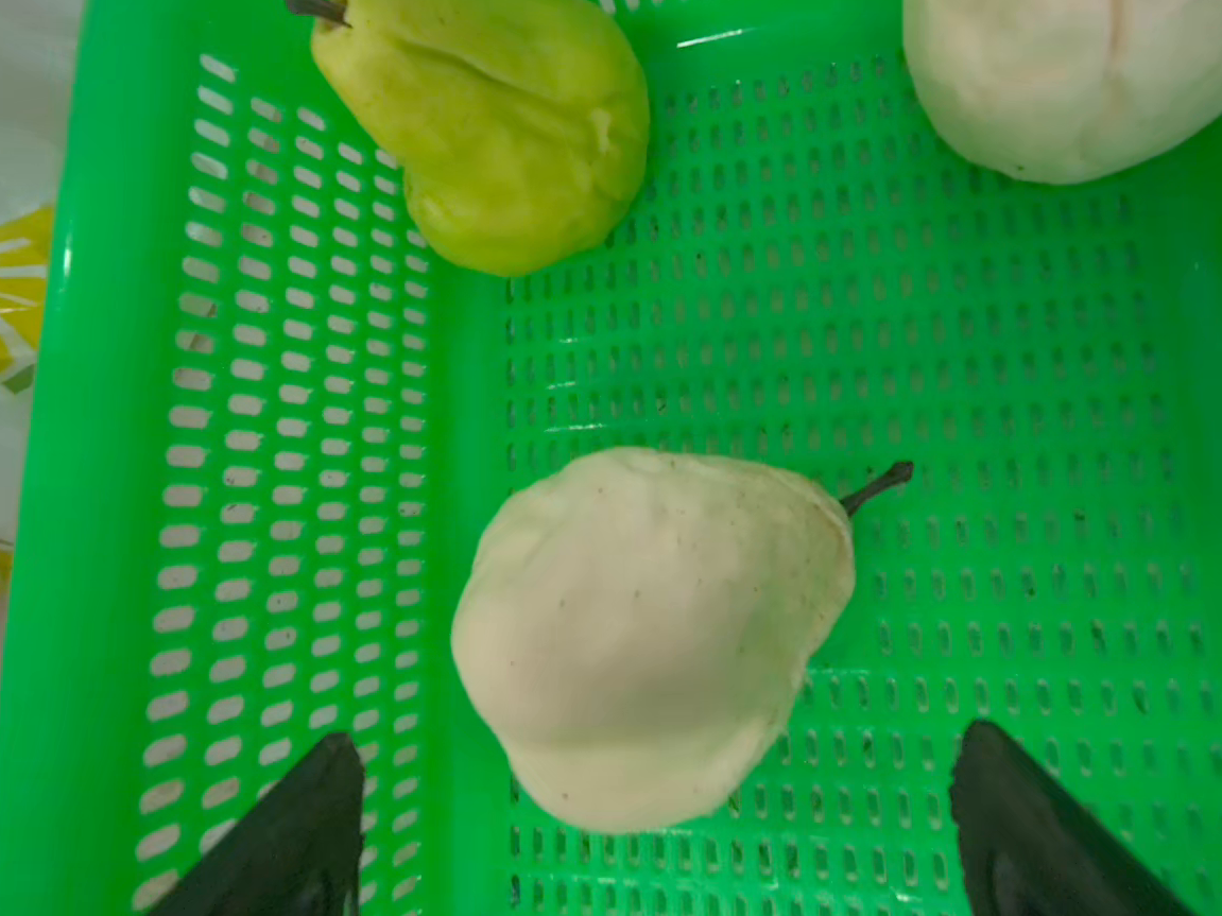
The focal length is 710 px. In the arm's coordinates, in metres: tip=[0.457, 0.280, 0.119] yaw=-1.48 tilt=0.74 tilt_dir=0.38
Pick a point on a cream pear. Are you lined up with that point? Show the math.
Cream pear: at (644, 633)
Where the gripper would land if lowered vertically: (695, 722)
Error right in the image ≈ -0.008 m
Error up in the image ≈ 0.014 m
Image right, in the arm's axes = (cos(yaw), sin(yaw)) = (cos(-1.48), sin(-1.48)) = (0.091, -0.996)
Image up, in the arm's axes = (-sin(yaw), cos(yaw)) = (0.996, 0.091)
Move = error right × image right + error up × image up = -0.008 × (0.091, -0.996) + 0.014 × (0.996, 0.091) = (0.013, 0.009) m
New position = tip + move = (0.457, 0.280) + (0.013, 0.009) = (0.470, 0.289) m
Length of the move = √(0.013² + 0.009²) = 0.016 m
Lined up (within 0.02 m)? 0.016 < 0.02, so yes
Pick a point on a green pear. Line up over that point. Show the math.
Green pear: at (491, 115)
Where the gripper would land if lowered vertically: (695, 722)
Error right in the image ≈ -0.043 m
Error up in the image ≈ 0.111 m
Image right, in the arm's axes = (cos(yaw), sin(yaw)) = (cos(-1.48), sin(-1.48)) = (0.091, -0.996)
Image up, in the arm's axes = (-sin(yaw), cos(yaw)) = (0.996, 0.091)
Move = error right × image right + error up × image up = -0.043 × (0.091, -0.996) + 0.111 × (0.996, 0.091) = (0.107, 0.053) m
New position = tip + move = (0.457, 0.280) + (0.107, 0.053) = (0.564, 0.333) m
Length of the move = √(0.107² + 0.053²) = 0.119 m
Lined up already (within 0.02 m)? 0.119 ≥ 0.02, so no
